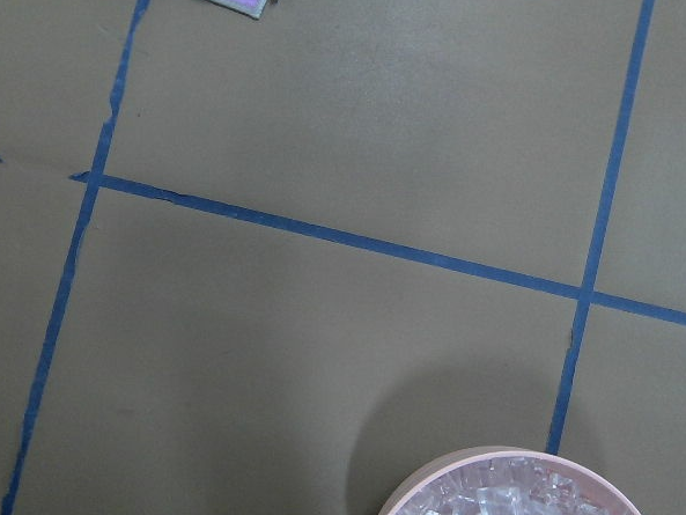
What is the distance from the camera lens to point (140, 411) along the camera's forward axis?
41.5 cm

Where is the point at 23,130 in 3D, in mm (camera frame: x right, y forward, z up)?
(-253, 423, 101)

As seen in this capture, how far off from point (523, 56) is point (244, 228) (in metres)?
0.268

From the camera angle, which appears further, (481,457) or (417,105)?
(417,105)

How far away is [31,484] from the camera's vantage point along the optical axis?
40.8 centimetres

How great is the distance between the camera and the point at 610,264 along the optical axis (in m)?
0.436

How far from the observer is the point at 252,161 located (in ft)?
1.407

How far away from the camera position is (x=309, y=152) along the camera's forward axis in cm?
43.1

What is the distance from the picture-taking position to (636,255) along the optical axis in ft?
1.433

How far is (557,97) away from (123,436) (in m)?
0.440

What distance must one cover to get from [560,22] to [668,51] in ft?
0.307

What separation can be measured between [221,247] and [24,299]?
0.158 meters

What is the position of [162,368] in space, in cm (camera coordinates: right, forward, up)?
(-14.1, 41.8, -8.7)

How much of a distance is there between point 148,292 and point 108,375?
0.072 meters

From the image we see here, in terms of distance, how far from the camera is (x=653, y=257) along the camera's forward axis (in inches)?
17.21

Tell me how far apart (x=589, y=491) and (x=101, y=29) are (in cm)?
49.8

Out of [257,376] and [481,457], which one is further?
[257,376]

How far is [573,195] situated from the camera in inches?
17.22

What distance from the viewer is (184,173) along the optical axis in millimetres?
426

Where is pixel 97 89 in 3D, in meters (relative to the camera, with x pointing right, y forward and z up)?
(-0.196, 0.427, 0.134)

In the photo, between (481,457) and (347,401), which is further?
(347,401)
